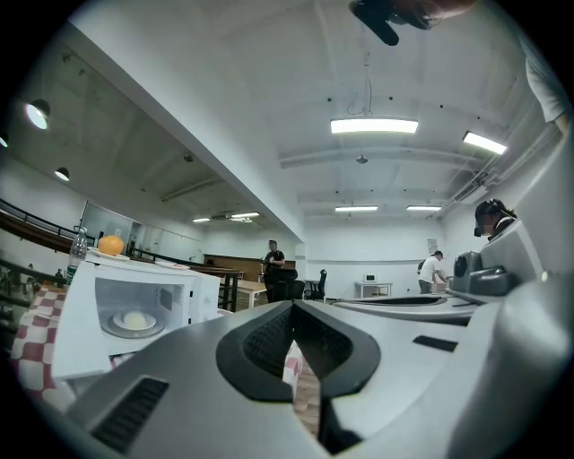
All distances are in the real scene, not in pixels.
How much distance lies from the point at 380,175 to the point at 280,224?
2.975m

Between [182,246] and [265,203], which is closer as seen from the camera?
[265,203]

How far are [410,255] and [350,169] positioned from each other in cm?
397.2

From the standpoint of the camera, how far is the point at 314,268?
4.880 m

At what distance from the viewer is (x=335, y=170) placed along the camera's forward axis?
123.20 inches

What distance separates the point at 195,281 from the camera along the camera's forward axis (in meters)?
0.423

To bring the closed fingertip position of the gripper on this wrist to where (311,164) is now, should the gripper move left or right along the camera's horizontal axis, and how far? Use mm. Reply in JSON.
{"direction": "right", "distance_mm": 515}

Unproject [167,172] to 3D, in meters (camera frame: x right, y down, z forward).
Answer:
(-3.474, -1.733, 2.922)

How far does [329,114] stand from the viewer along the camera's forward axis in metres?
1.864

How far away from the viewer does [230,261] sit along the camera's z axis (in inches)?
221.45

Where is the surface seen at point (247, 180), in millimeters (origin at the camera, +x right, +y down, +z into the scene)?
(-608, -784, 1909)

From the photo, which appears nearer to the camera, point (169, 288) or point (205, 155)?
point (169, 288)

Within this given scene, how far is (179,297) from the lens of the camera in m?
0.375

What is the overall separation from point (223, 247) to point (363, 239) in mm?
5845

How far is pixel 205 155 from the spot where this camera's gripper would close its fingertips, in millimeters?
1743

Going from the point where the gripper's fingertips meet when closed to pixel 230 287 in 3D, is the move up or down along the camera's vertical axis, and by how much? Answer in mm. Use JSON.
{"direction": "down", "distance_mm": 659}

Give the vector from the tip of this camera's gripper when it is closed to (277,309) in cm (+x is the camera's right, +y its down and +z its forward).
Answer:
(-1.6, 0.4, -1.7)

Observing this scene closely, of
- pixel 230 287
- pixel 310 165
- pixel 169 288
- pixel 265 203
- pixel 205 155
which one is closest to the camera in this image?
pixel 169 288

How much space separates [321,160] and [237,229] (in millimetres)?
4616

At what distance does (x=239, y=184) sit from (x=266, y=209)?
873 mm

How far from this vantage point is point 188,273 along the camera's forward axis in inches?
16.54

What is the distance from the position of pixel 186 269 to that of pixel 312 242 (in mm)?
4778

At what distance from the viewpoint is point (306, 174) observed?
3.338 metres

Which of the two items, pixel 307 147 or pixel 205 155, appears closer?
pixel 205 155

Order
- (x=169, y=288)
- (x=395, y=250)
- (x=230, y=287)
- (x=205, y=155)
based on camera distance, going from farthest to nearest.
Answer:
(x=395, y=250)
(x=230, y=287)
(x=205, y=155)
(x=169, y=288)

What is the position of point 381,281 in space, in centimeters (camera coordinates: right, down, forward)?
(333.4, 173.3, 416.0)

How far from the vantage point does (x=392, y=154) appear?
2228 millimetres
